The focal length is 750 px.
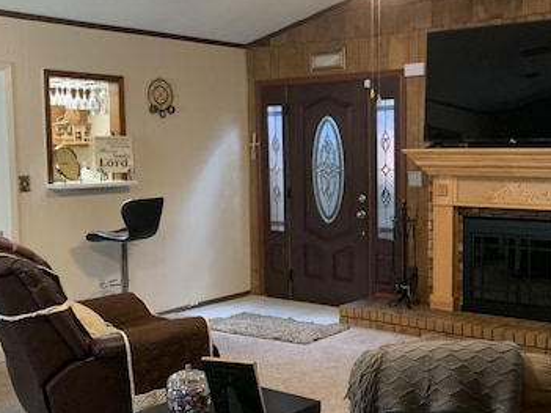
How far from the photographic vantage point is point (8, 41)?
18.0 ft

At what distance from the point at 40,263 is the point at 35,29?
243 centimetres

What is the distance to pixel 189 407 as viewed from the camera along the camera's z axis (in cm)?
281

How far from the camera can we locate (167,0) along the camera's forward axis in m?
5.84

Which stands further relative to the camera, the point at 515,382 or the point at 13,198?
the point at 13,198

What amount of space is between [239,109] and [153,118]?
1.05 metres

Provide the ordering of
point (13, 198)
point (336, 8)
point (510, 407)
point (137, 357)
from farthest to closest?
point (336, 8) > point (13, 198) > point (137, 357) > point (510, 407)

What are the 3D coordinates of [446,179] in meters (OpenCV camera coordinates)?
(1.30, -0.20, 5.66)

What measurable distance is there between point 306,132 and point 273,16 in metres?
1.06

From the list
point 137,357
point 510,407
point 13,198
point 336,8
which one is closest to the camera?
point 510,407

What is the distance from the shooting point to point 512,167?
525cm

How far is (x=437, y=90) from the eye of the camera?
576 centimetres

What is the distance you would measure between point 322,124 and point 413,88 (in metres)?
0.97

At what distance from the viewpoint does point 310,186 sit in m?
6.87

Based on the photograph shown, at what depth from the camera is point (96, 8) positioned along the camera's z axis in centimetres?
573

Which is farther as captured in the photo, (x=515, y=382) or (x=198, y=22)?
(x=198, y=22)

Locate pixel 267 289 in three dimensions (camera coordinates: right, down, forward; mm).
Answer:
(-71, 802, 7289)

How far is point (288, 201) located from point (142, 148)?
1474 millimetres

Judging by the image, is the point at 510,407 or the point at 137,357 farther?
the point at 137,357

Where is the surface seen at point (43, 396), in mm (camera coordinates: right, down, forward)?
(-1045, 859, 3486)

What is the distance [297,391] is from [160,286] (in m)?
2.48

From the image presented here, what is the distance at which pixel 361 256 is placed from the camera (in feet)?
21.6

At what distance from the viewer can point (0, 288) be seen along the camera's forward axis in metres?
3.38
